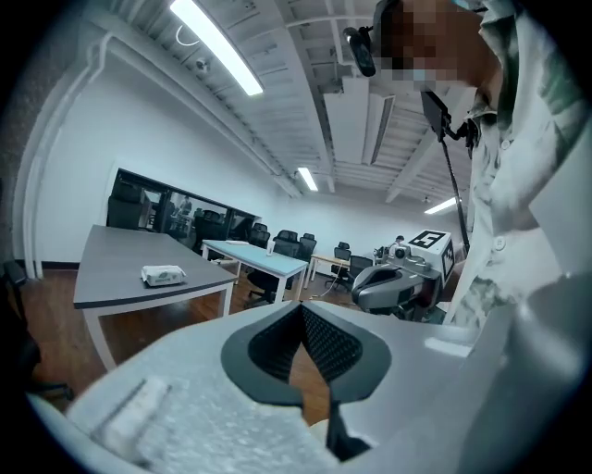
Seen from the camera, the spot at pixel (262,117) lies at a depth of 73.6 in.
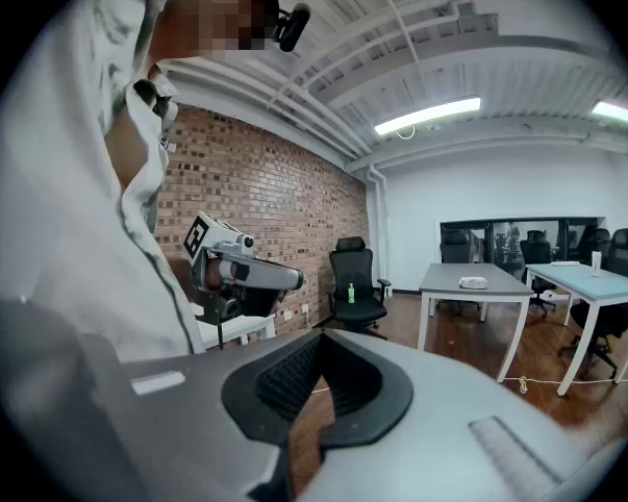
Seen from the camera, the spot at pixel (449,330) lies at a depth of 50.2 in.
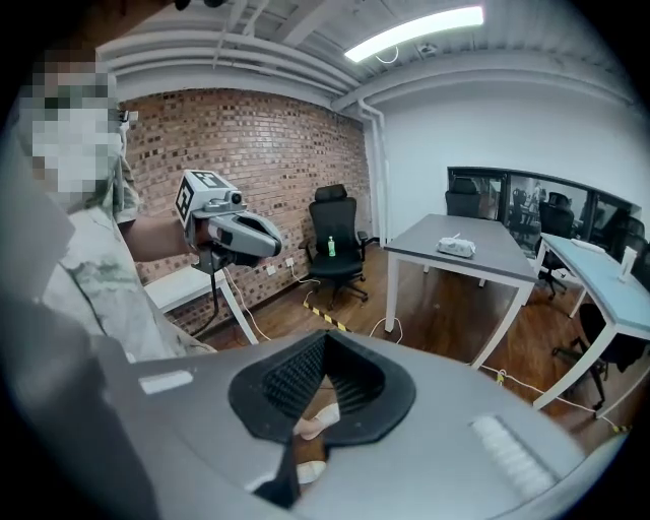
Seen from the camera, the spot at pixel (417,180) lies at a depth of 75.6 in.
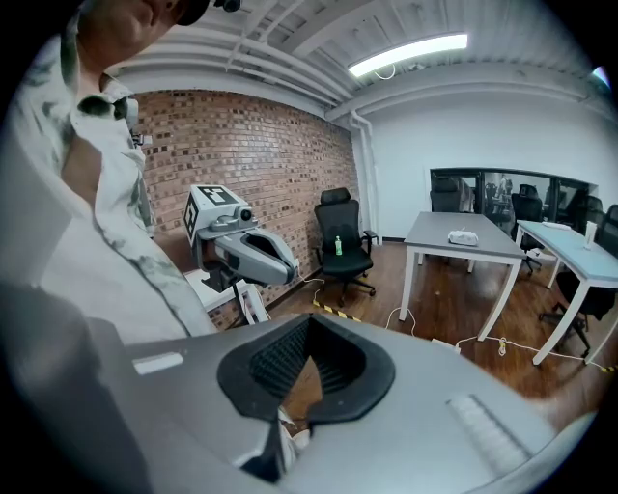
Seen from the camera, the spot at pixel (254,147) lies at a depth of 46.8 in.
